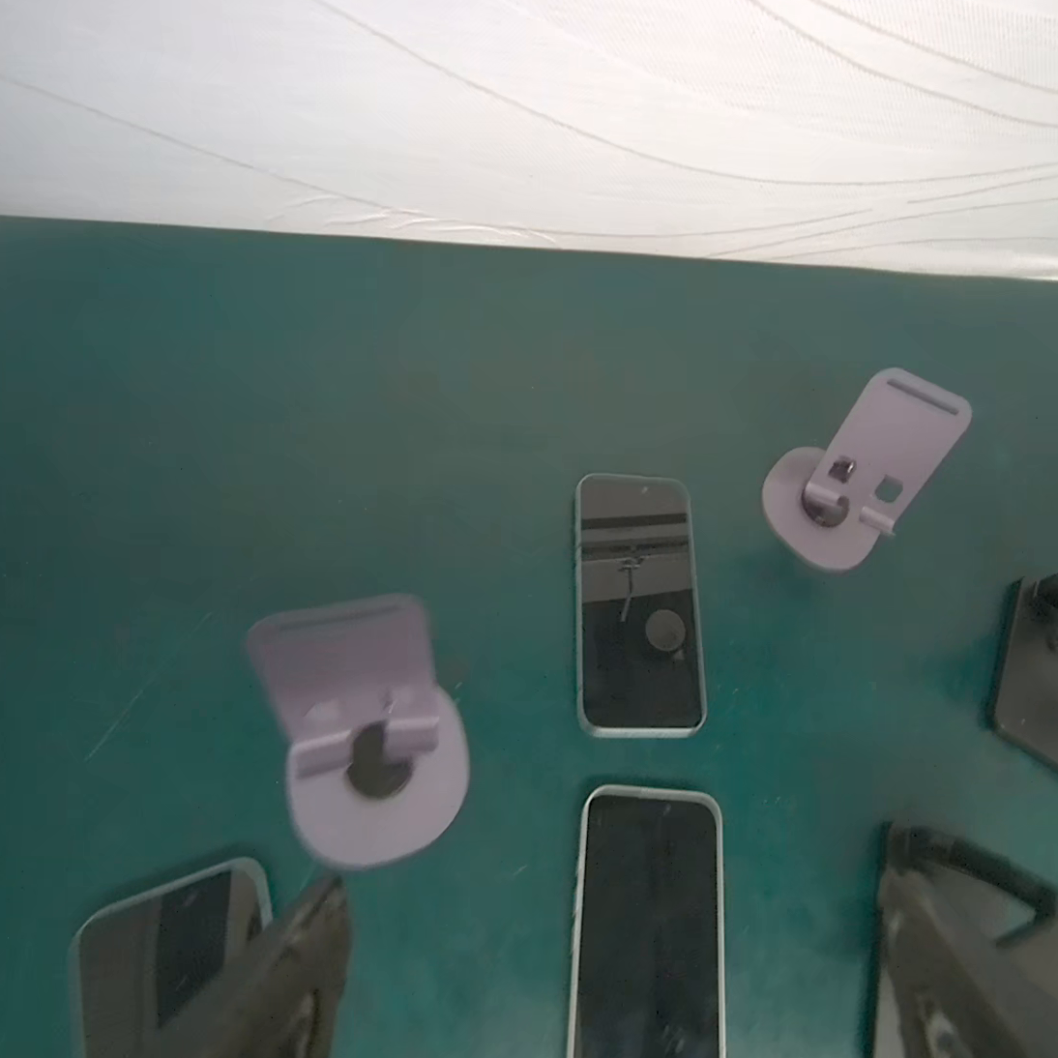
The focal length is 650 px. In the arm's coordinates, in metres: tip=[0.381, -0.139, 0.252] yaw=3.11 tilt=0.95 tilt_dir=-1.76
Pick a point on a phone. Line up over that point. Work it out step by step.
Phone: at (647, 1050)
Spot straight below the gripper: (500, 909)
Gap right in the picture ≈ 0.070 m
Gap up in the picture ≈ -0.054 m
Picture right, in the arm's axes = (cos(yaw), sin(yaw)) = (cos(3.11), sin(3.11)) = (-1.000, 0.032)
Picture up, in the arm's axes = (-sin(yaw), cos(yaw)) = (-0.032, -1.000)
Move = gap right × picture right + gap up × picture up = 0.070 × (-1.000, 0.032) + (-0.054) × (-0.032, -1.000) = (-0.068, 0.056) m
Goal = tip + move = (0.381, -0.139) + (-0.068, 0.056) = (0.313, -0.083) m
Distance to move = √((-0.068)² + 0.056²) = 0.088 m
Lined up before the move (within 0.02 m)? 0.088 ≥ 0.02, so no
